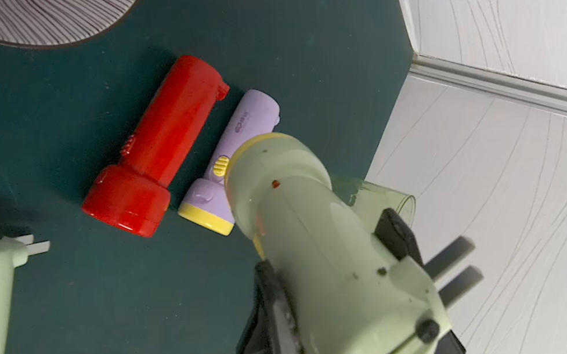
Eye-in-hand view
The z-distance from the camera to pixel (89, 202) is 280 mm.
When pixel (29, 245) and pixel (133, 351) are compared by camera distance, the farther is pixel (133, 351).
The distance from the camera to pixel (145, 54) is 294 mm.
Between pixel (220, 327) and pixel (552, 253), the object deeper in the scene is pixel (552, 253).
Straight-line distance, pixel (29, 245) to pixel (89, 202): 37 mm.
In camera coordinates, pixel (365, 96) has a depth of 577 mm.
